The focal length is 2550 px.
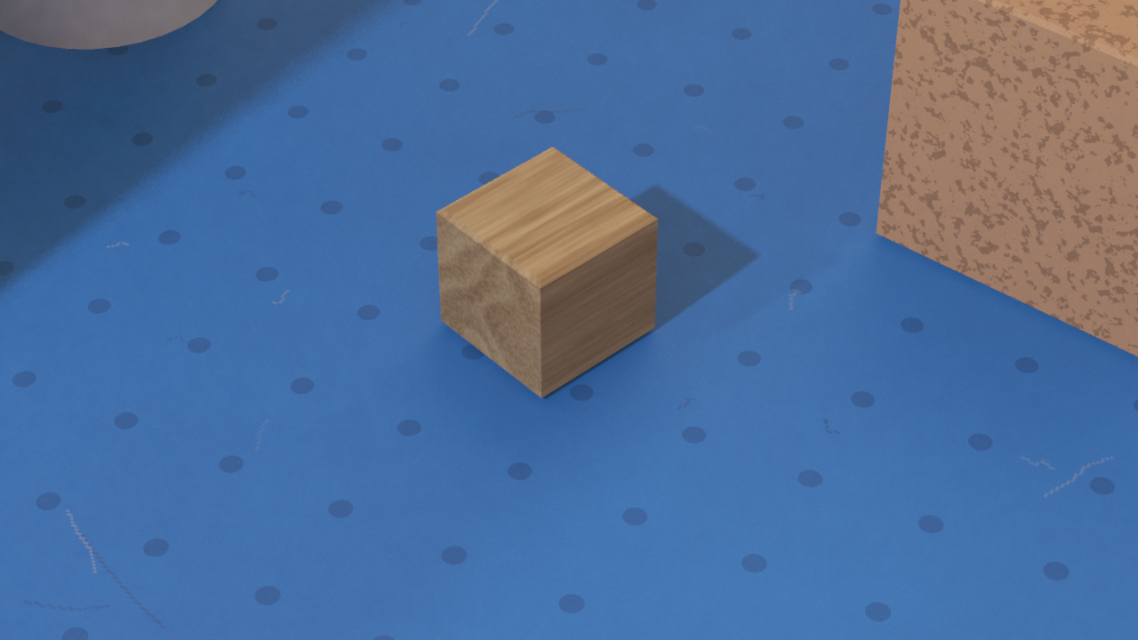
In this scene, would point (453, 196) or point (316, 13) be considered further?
point (316, 13)

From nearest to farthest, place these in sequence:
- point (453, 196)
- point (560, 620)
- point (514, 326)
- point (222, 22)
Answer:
point (560, 620) < point (514, 326) < point (453, 196) < point (222, 22)

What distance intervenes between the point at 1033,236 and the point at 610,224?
0.237 ft

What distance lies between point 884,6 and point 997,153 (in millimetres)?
89

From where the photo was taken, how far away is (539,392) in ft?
1.373

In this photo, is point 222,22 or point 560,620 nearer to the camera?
point 560,620

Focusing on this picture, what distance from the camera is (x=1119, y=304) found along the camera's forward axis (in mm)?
422

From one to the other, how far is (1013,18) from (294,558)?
14.1 centimetres

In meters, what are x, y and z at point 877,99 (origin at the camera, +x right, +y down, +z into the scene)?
(0.058, -0.042, 0.480)

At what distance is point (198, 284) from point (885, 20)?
0.148m

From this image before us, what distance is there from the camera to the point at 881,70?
0.487 meters

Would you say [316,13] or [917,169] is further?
[316,13]

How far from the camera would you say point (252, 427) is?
0.415 m

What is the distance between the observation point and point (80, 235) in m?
0.451

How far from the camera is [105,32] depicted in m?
0.490

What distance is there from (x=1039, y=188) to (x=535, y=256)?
3.33 inches

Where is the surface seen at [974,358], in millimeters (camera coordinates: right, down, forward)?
(68, 6, 427)

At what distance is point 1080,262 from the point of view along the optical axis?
42.3 cm

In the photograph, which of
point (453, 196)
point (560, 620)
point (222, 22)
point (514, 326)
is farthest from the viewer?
point (222, 22)

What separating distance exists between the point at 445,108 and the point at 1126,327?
13.4 centimetres

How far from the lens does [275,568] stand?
15.43 inches

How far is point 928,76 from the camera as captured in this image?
1.384 feet

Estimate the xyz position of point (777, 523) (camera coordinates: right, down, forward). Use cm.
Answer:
(3.3, 3.2, 39.9)
